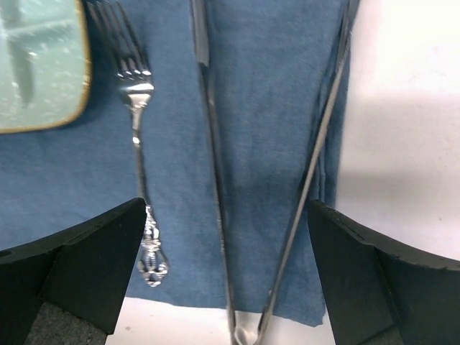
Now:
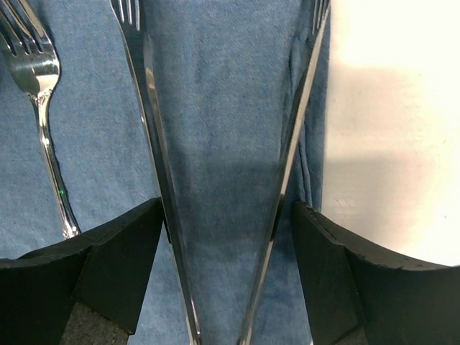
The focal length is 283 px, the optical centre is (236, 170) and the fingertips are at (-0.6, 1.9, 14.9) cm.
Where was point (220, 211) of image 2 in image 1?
[257, 200]
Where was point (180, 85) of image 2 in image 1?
[236, 104]
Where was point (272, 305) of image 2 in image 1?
[293, 279]
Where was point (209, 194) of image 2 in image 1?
[250, 186]
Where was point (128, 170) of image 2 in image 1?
[193, 165]
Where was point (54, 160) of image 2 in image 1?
[140, 154]
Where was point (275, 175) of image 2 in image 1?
[300, 174]
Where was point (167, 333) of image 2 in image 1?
[209, 296]
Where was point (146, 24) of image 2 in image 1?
[215, 60]
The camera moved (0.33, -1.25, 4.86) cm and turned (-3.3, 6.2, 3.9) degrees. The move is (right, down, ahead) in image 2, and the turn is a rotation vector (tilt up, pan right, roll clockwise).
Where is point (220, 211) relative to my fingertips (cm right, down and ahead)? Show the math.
In image 1: (257, 200)
Lens distortion: small
With the camera's turn undone = (257, 200) rotated by (3.3, -6.2, -3.9) degrees = (228, 183)
Disparity in y = 183 − 211 = -28 px
Pixels from centre = 183 − 170 = 13 px
Depth = (focal length × move down − pixels from centre × move ahead) ÷ disparity = (283 × (-1.25) − 13 × 4.86) ÷ (-28) = (-353.75 − 63.18) ÷ (-28) = -416.93 ÷ (-28) = 14.9 cm
Right of the camera = (x − centre x) × depth ÷ focal length = (220 − 236) × 14.9 ÷ 283 = -0.8 cm
Down from the camera = (y − centre y) × depth ÷ focal length = (211 − 170) × 14.9 ÷ 283 = 2.2 cm
Offset = (right, down, depth) − fingertips = (-0.8, 2.2, 14.9) − (-0.6, 1.9, 14.9) = (-0.2, 0.3, 0.0) cm
Between the fingers? yes
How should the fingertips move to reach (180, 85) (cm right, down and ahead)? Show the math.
In image 1: (236, 104)
Lens distortion: small
With the camera's turn undone = (236, 104) rotated by (3.3, -6.2, -3.9) degrees = (200, 87)
Disparity in x = 200 − 180 = 20 px
Pixels from centre = 200 − 236 = -36 px
Depth = (focal length × move right − pixels from centre × move ahead) ÷ disparity = (283 × 0.33 − (-36) × 4.86) ÷ 20 = (93.39 − (-174.96)) ÷ 20 = 268.35 ÷ 20 = 13.4 cm
Right of the camera = (x − centre x) × depth ÷ focal length = (180 − 236) × 13.4 ÷ 283 = -2.7 cm
Down from the camera = (y − centre y) × depth ÷ focal length = (85 − 170) × 13.4 ÷ 283 = -4.0 cm
Offset = (right, down, depth) − fingertips = (-2.7, -4.0, 13.4) − (-0.6, 1.9, 14.9) = (-2.1, -5.9, -1.5) cm
Between the fingers? no
